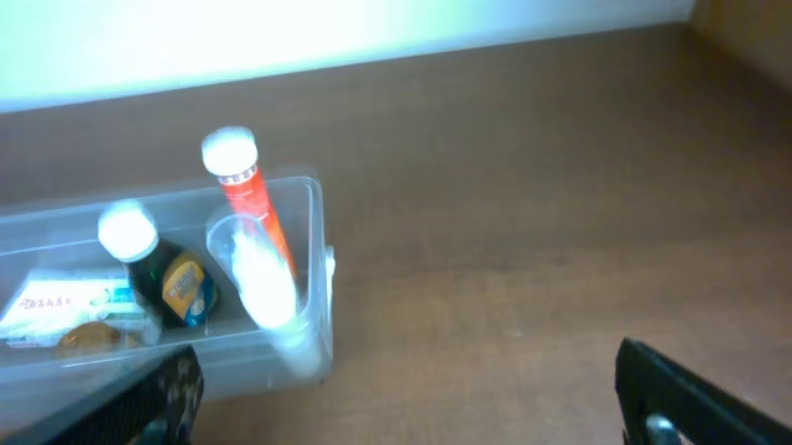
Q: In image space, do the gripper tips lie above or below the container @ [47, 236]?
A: below
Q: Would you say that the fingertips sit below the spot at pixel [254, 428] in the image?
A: no
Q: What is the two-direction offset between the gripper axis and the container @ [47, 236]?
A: left: 28.5 centimeters and down: 7.6 centimeters
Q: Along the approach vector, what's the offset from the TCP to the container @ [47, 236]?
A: 21.8 centimeters
